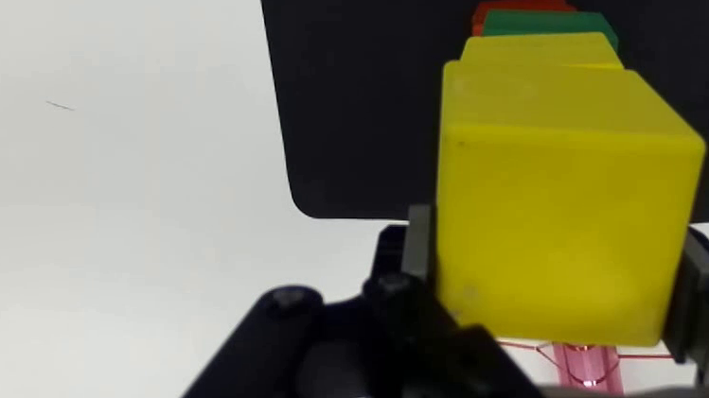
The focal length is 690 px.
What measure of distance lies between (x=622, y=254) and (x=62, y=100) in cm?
45.2

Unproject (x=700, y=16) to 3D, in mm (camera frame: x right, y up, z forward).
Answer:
(197, 104, 374)

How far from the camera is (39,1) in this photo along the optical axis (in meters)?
0.471

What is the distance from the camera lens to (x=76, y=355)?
615mm

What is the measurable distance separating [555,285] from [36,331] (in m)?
0.567

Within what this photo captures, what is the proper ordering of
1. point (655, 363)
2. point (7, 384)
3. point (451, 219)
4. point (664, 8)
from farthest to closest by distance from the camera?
point (7, 384) > point (655, 363) > point (664, 8) > point (451, 219)

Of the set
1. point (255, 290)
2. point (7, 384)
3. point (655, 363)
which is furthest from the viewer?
point (7, 384)

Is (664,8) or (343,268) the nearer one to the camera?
(664,8)

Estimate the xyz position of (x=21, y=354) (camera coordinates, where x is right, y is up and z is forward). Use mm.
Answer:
(-282, -131, 628)

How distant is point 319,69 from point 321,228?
0.391 feet

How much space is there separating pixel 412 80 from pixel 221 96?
0.132m

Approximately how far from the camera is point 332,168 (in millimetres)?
476

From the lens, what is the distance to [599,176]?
0.439ft

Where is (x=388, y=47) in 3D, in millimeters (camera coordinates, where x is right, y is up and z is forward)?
(22, 94, 426)

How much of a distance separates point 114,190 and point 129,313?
11.2 cm

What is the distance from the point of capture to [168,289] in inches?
22.07

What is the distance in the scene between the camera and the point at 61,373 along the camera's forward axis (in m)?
0.630

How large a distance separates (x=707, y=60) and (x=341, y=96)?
0.224 m

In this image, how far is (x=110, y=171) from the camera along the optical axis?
0.521m

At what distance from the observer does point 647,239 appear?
0.450ft

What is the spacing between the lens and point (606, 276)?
0.142m

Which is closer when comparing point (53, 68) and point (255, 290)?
point (53, 68)
